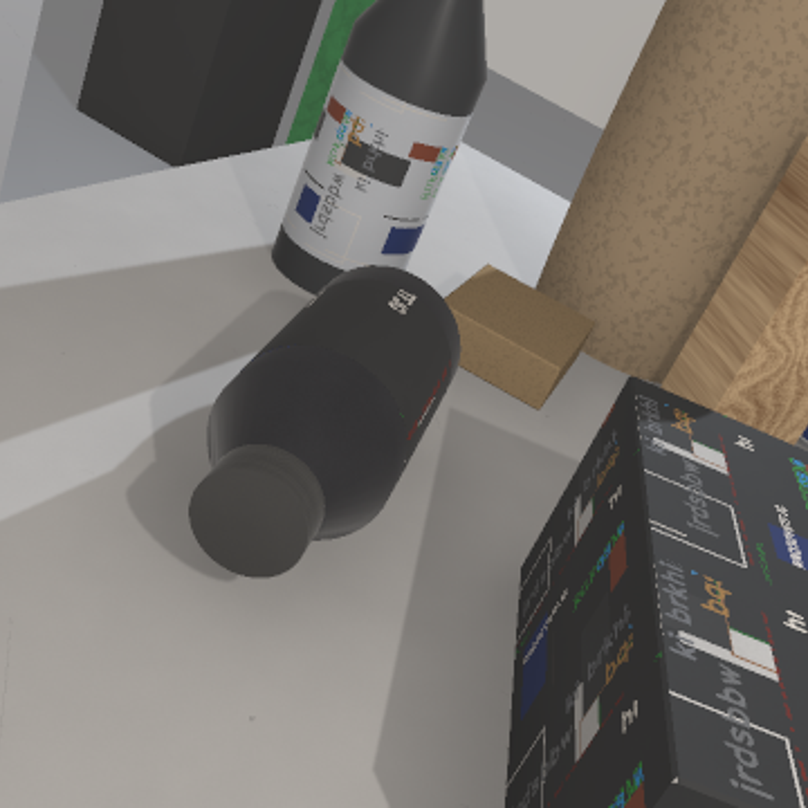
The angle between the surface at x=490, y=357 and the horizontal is 90°.
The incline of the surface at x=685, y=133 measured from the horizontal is 89°.
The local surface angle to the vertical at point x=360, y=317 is 81°.
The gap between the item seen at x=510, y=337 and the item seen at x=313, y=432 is 6 centimetres.
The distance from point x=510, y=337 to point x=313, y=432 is 17 centimetres.
